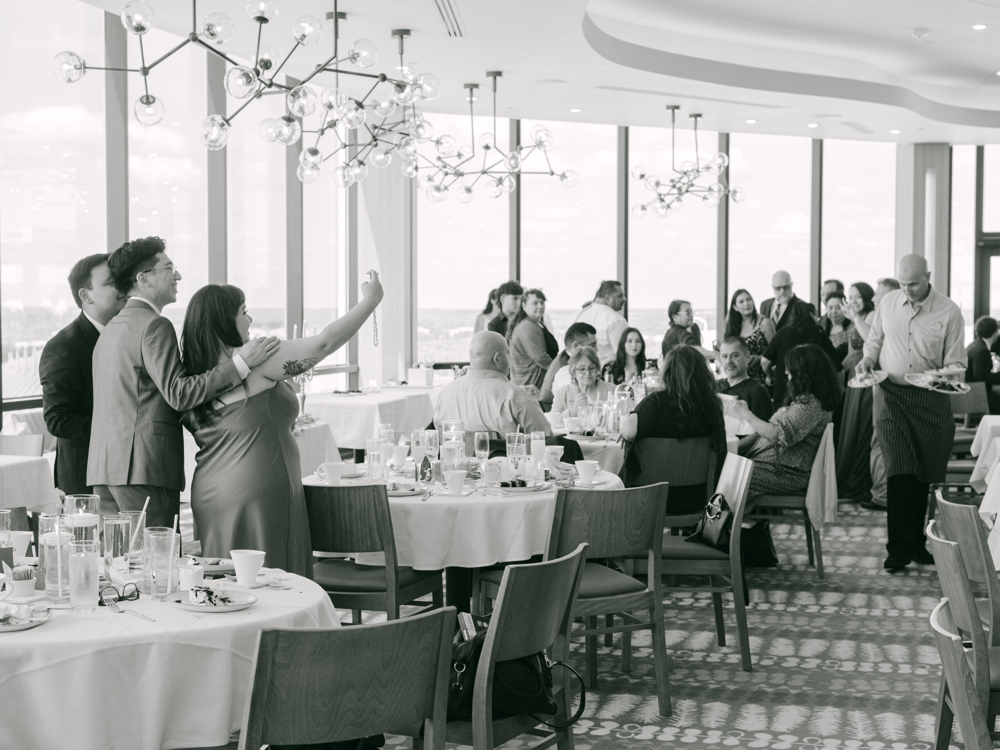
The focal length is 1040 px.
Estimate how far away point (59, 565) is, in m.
2.56
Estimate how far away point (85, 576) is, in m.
2.48
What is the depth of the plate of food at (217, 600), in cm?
250.2
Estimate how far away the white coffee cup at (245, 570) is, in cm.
268.0
